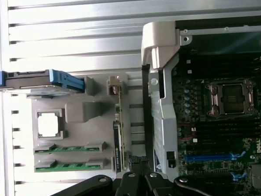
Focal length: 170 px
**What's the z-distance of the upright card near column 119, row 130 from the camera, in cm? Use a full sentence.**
The camera sees the upright card near column 119, row 130 at a depth of 29.7 cm.

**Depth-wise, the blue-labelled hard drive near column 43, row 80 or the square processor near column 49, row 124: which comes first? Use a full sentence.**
Depth-wise, of the blue-labelled hard drive near column 43, row 80 and the square processor near column 49, row 124, the nearer is the blue-labelled hard drive.

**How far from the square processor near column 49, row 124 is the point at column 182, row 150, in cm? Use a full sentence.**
The segment joining the point at column 182, row 150 and the square processor near column 49, row 124 has a length of 28.4 cm.

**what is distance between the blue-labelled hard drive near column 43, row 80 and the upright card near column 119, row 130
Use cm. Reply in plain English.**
Straight-line distance, the blue-labelled hard drive near column 43, row 80 to the upright card near column 119, row 130: 14.4 cm.

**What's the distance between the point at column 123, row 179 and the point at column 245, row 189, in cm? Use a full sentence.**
The 3D distance between the point at column 123, row 179 and the point at column 245, row 189 comes to 36.8 cm.

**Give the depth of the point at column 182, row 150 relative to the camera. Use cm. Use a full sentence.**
The point at column 182, row 150 sits 35.3 cm from the camera.

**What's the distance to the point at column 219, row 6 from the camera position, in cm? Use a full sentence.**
The distance between the lens and the point at column 219, row 6 is 37.4 cm.

